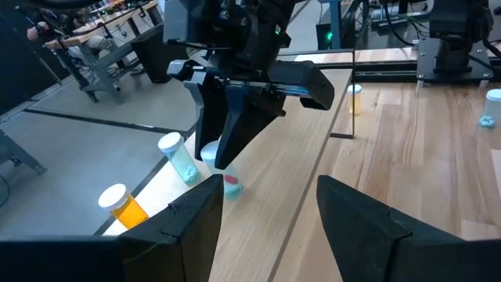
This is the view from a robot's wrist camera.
**If grasping right here misses the pale blue-green medicine bottle at (171, 143), was the gripper too far to the left or right in the camera view?**
Right.

**Looking at a transparency of this image from its reverse side, is the pale blue-green medicine bottle at (171, 143) to the left or right?**
Right.

